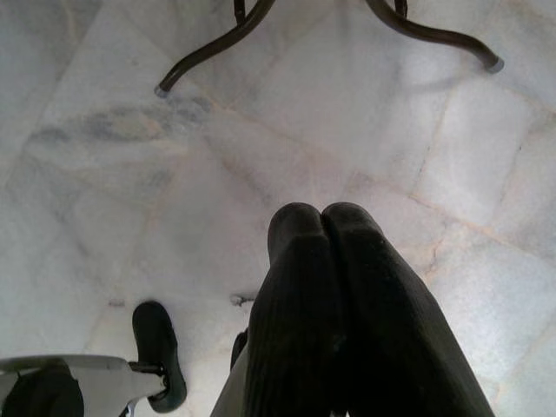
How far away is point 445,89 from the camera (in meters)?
0.641

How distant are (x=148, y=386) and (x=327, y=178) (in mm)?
453

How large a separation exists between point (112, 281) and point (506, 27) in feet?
2.859

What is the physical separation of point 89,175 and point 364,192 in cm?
53.1

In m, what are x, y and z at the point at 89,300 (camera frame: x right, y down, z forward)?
(-0.360, 0.179, 0.660)

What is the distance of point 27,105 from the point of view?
2.341ft

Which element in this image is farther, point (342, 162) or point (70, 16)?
point (70, 16)

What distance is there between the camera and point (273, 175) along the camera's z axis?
0.653m

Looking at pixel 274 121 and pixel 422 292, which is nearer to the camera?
pixel 422 292

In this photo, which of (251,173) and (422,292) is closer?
(422,292)

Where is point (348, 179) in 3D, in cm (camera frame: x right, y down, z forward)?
(12.8, -4.8, 64.4)

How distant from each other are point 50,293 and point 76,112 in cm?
35.9

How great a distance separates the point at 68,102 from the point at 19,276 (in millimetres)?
358

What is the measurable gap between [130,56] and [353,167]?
0.494 meters

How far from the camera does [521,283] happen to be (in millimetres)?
610

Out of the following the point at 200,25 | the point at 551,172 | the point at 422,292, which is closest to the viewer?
the point at 422,292

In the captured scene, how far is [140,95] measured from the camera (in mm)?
689

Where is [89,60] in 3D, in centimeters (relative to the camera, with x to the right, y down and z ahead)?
(-38.8, -29.7, 70.9)

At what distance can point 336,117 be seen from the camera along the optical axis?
0.653m

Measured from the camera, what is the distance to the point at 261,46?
2.211 feet

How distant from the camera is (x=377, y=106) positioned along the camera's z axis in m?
0.649

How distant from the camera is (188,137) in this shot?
2.204 feet

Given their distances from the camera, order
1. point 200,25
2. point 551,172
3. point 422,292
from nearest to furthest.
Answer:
point 422,292 < point 551,172 < point 200,25
